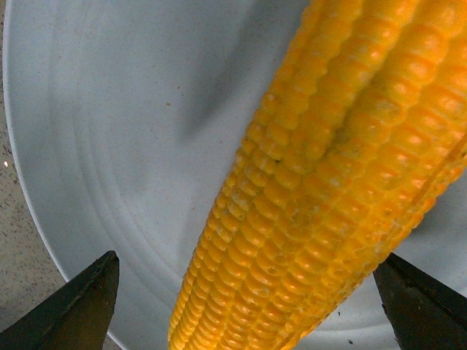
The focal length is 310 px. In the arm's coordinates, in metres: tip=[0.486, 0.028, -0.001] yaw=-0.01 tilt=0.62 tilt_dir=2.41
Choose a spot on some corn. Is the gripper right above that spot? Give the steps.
Corn: at (354, 142)
Where the gripper would land: (243, 258)
Gap right in the picture ≈ 0.032 m
Gap up in the picture ≈ 0.037 m
Picture right, in the arm's axes = (cos(yaw), sin(yaw)) = (cos(-0.01), sin(-0.01)) = (1.000, -0.010)
Picture up, in the arm's axes = (-sin(yaw), cos(yaw)) = (0.010, 1.000)
Move = gap right * picture right + gap up * picture up = 0.032 * (1.000, -0.010) + 0.037 * (0.010, 1.000) = (0.032, 0.037) m
Goal = tip + move = (0.486, 0.028) + (0.032, 0.037) = (0.518, 0.065) m
Distance to move = sqrt(0.032^2 + 0.037^2) = 0.049 m
Lined up (within 0.02 m)? 0.049 >= 0.02, so no
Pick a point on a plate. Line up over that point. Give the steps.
Plate: at (132, 96)
Where the gripper would land: (243, 258)
Gap right in the picture ≈ -0.059 m
Gap up in the picture ≈ 0.056 m
Picture right, in the arm's axes = (cos(yaw), sin(yaw)) = (cos(-0.01), sin(-0.01)) = (1.000, -0.010)
Picture up, in the arm's axes = (-sin(yaw), cos(yaw)) = (0.010, 1.000)
Move = gap right * picture right + gap up * picture up = -0.059 * (1.000, -0.010) + 0.056 * (0.010, 1.000) = (-0.058, 0.057) m
Goal = tip + move = (0.486, 0.028) + (-0.058, 0.057) = (0.428, 0.085) m
Distance to move = sqrt((-0.058)^2 + 0.057^2) = 0.081 m
Lined up before moving (within 0.02 m)? 0.081 >= 0.02, so no
